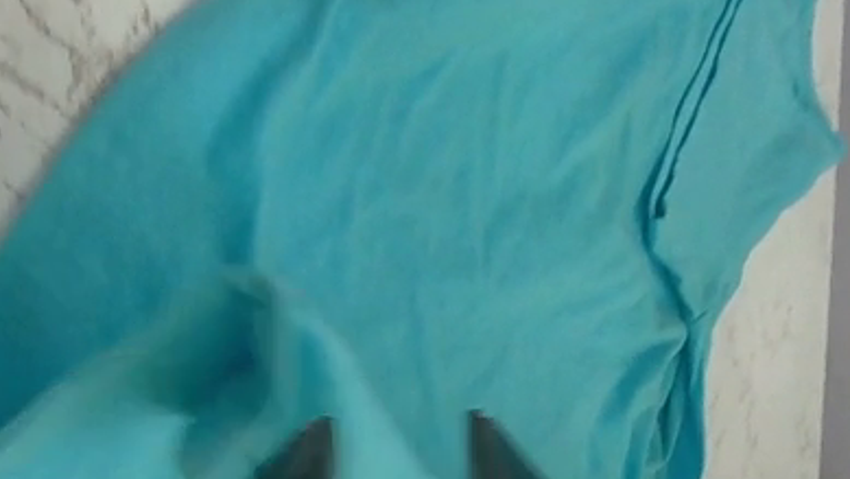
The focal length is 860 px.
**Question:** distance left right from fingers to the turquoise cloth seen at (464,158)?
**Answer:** For the turquoise cloth seen at (464,158): 24 mm right.

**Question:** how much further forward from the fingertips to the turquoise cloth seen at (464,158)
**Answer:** Around 175 mm to go.

